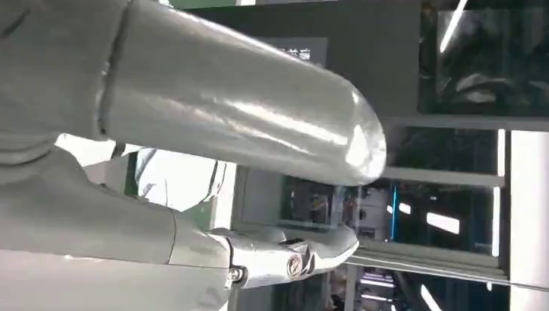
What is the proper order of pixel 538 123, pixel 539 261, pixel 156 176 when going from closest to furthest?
pixel 538 123, pixel 156 176, pixel 539 261

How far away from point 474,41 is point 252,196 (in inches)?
90.31

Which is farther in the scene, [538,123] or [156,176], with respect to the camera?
[156,176]

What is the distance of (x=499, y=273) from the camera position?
6.735ft

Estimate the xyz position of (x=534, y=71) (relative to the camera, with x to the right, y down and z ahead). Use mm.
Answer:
(261, -85, 327)

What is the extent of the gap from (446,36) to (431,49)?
1.9cm

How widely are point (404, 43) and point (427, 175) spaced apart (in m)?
2.055

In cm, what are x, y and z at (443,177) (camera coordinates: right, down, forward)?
(111.1, 14.5, 216.4)

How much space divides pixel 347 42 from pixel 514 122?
192 millimetres

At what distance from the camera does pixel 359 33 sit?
14.26 inches

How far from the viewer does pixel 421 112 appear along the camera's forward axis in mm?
347

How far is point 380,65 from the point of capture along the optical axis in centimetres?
35.6

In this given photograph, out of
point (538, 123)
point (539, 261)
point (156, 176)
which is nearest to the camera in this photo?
point (538, 123)

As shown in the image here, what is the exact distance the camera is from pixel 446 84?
34.2 cm

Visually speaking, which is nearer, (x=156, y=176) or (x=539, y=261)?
(x=156, y=176)

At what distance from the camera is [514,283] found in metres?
1.974

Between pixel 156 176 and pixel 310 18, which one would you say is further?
pixel 156 176

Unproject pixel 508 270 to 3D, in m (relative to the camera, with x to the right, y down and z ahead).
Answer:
(1.435, 0.704, 2.016)

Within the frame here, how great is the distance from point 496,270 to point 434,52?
2276mm

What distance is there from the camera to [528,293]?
195.5 centimetres

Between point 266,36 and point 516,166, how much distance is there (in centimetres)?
219.1

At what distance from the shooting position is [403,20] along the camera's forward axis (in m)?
0.350

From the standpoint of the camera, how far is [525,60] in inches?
12.90
